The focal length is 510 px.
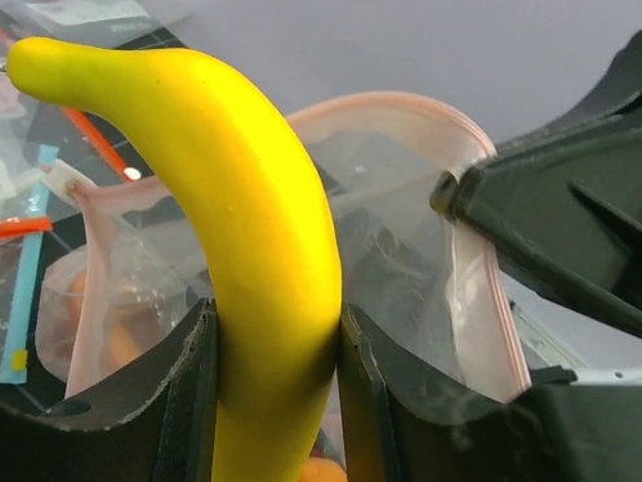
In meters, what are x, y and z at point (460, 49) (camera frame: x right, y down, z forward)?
(0.162, -0.222, 0.600)

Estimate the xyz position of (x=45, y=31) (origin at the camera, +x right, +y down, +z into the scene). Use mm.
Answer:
(-288, -219, 514)

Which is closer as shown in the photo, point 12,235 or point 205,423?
point 205,423

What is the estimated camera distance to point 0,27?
0.492 m

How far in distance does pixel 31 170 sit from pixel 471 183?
0.417m

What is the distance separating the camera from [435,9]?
592mm

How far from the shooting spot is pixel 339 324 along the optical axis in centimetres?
13.0

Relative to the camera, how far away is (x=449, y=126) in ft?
0.432

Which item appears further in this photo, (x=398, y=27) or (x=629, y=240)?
(x=398, y=27)

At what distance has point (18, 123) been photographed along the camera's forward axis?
44.3 centimetres

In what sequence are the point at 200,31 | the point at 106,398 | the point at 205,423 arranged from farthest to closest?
the point at 200,31 > the point at 205,423 > the point at 106,398

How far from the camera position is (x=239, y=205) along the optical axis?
113mm

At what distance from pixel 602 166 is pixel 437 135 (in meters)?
0.049

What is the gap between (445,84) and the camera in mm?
625

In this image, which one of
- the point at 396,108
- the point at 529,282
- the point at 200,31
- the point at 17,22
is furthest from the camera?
the point at 200,31

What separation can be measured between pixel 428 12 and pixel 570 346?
19.21 inches

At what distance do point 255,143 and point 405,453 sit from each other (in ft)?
0.238

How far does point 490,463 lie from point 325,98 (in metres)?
0.686

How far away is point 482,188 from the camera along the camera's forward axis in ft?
0.407

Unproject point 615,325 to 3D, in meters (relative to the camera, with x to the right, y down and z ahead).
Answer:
(0.085, 0.025, 0.150)

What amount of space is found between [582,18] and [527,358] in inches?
15.90

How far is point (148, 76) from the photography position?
0.373ft

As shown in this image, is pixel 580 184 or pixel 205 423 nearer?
pixel 205 423
